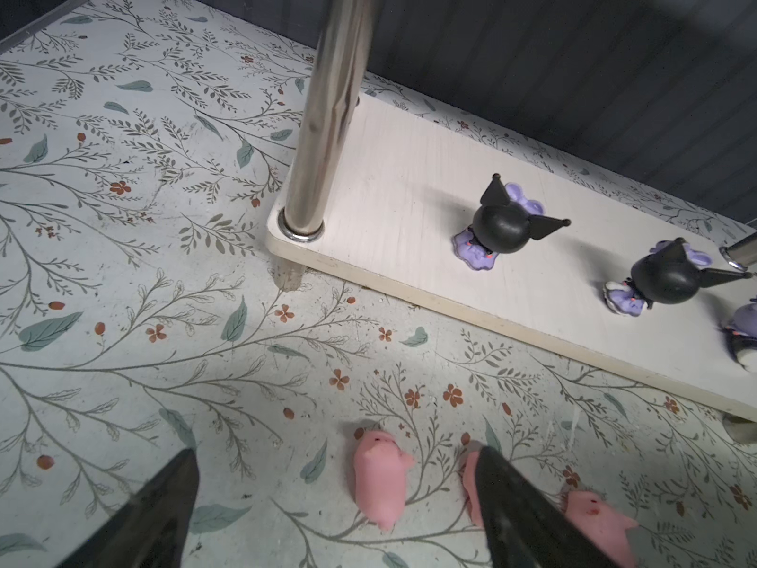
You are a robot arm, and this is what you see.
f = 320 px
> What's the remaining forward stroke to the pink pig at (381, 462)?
Close to 6.2 cm.
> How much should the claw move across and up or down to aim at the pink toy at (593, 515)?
17.0 cm to the right and 13.3 cm down in the end effector's frame.
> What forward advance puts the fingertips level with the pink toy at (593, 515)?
6.0 cm in the pointing direction.
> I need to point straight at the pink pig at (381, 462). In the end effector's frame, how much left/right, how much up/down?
The sideways and vertical offset from the gripper's axis to the pink pig at (381, 462) is 2.8 cm to the right and 8.3 cm down.
